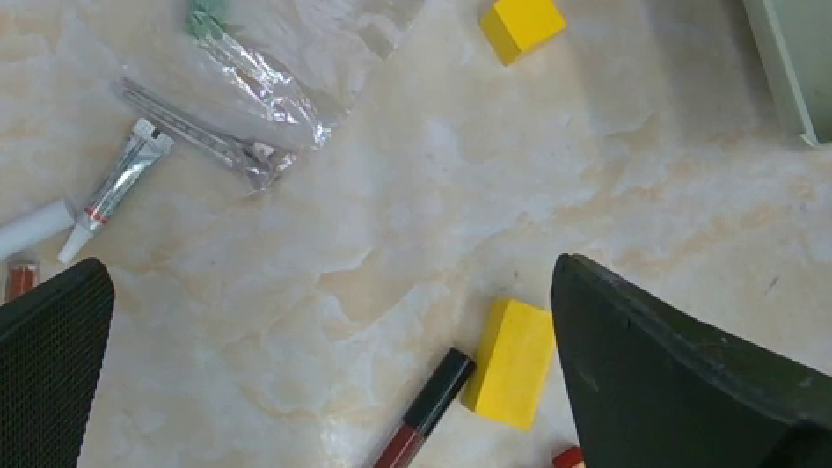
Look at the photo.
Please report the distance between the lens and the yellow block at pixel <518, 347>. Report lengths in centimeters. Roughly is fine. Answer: 32 centimetres
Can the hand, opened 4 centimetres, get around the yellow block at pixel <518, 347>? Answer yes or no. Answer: yes
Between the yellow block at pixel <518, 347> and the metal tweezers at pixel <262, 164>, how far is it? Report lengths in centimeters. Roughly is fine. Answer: 14 centimetres
